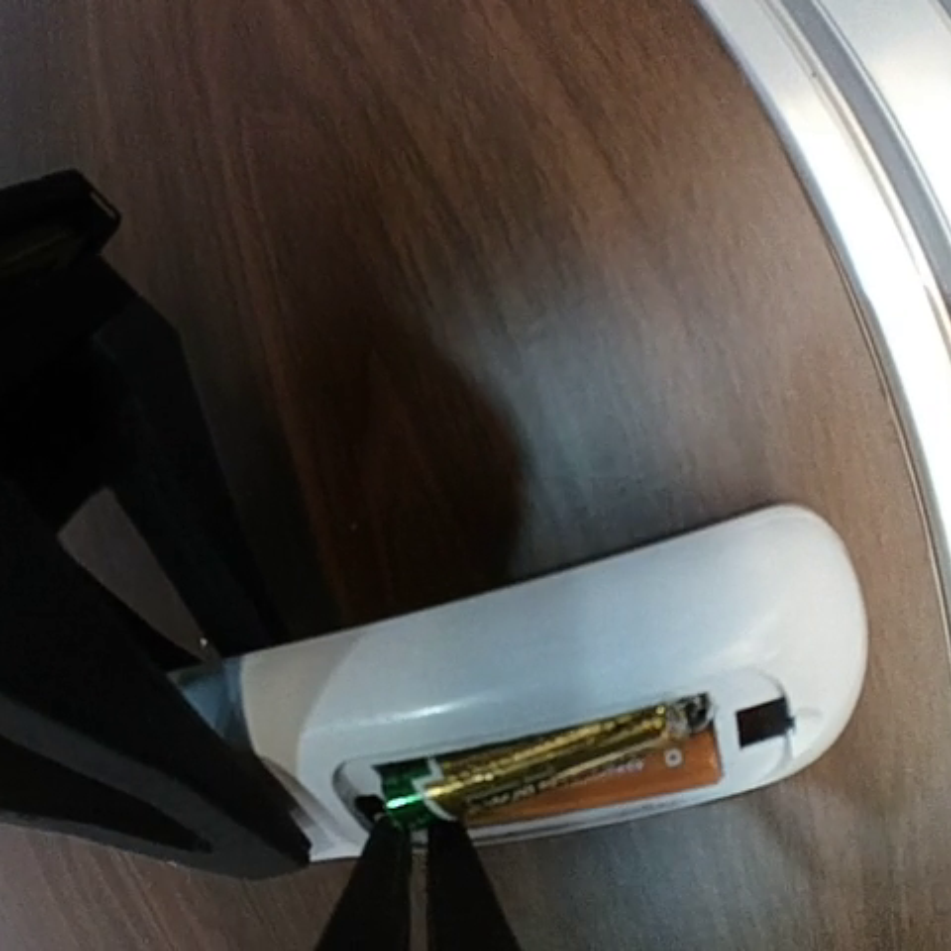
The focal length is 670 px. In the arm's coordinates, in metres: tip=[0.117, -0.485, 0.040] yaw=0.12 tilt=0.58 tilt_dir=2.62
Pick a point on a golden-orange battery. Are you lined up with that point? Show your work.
Golden-orange battery: at (688, 763)
Where the gripper would land: (501, 754)
Offset right in the picture ~ 0.037 m
Offset up in the picture ~ 0.015 m
Picture right, in the arm's axes = (cos(yaw), sin(yaw)) = (cos(0.12), sin(0.12)) = (0.993, 0.120)
Picture up, in the arm's axes = (-sin(yaw), cos(yaw)) = (-0.120, 0.993)
Move = offset right * picture right + offset up * picture up = 0.037 * (0.993, 0.120) + 0.015 * (-0.120, 0.993) = (0.035, 0.019) m
Target = tip + move = (0.117, -0.485) + (0.035, 0.019) = (0.152, -0.466) m
Length of the move = sqrt(0.035**2 + 0.019**2) = 0.040 m
Lined up (within 0.02 m)? 0.040 >= 0.02, so no
